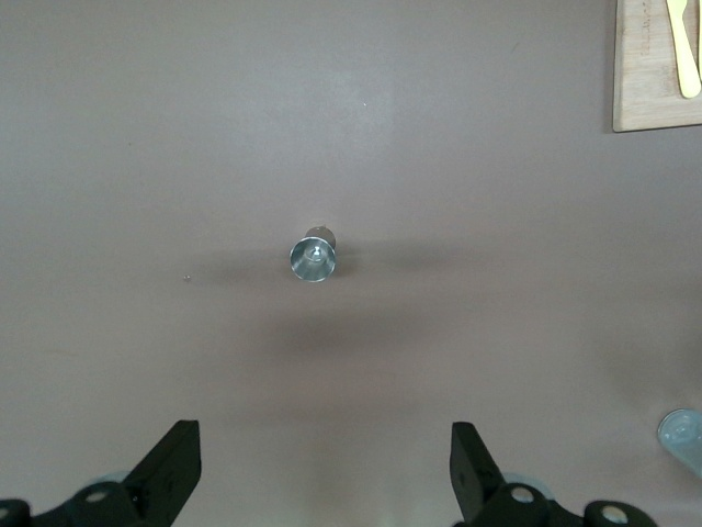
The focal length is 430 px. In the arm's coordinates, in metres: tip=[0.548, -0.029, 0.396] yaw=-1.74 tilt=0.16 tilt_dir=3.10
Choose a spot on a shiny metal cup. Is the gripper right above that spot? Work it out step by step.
Shiny metal cup: pixel (313, 257)
Where the gripper would land: (340, 239)
Offset right in the picture: about -0.027 m
Offset up in the picture: about 0.003 m
Picture right, in the arm's axes = (cos(yaw), sin(yaw)) = (cos(-1.74), sin(-1.74)) = (-0.168, -0.986)
Picture up, in the arm's axes = (-sin(yaw), cos(yaw)) = (0.986, -0.168)
Move = offset right * picture right + offset up * picture up = -0.027 * (-0.168, -0.986) + 0.003 * (0.986, -0.168) = (0.007, 0.026) m
Target = tip + move = (0.548, -0.029) + (0.007, 0.026) = (0.555, -0.003) m
Distance to move = sqrt(0.007^2 + 0.026^2) = 0.027 m
Lined up (within 0.02 m)? 0.027 >= 0.02, so no
